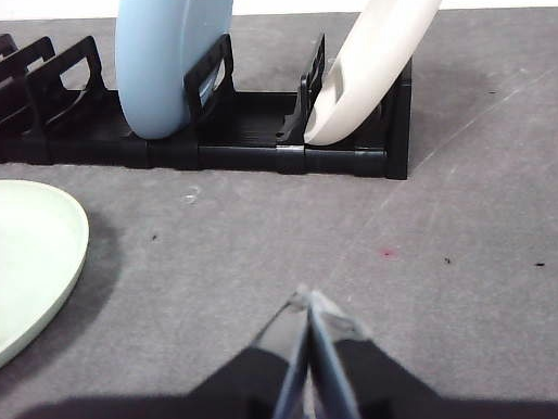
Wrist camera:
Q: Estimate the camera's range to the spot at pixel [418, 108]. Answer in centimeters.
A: 46.0 centimeters.
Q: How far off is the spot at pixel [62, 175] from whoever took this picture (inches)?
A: 16.7 inches.
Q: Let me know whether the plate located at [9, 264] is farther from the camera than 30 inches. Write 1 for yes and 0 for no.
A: 0
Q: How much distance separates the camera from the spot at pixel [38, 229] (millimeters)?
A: 356 millimeters.
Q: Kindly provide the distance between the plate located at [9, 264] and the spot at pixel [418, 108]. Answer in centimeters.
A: 35.9 centimeters.
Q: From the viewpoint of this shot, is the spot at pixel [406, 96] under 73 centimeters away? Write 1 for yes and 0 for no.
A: 1
